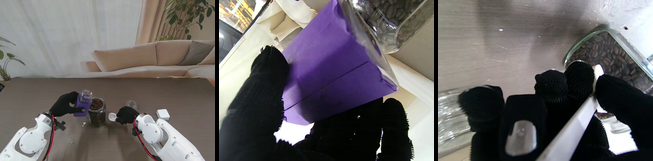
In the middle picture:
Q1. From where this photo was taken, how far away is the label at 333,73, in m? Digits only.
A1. 0.08

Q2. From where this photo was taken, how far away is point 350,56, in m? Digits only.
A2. 0.07

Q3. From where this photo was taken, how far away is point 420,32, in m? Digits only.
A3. 0.28

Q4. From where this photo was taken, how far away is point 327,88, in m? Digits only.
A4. 0.09

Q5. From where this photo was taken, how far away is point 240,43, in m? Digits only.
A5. 0.93

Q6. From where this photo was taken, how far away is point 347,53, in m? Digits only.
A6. 0.07

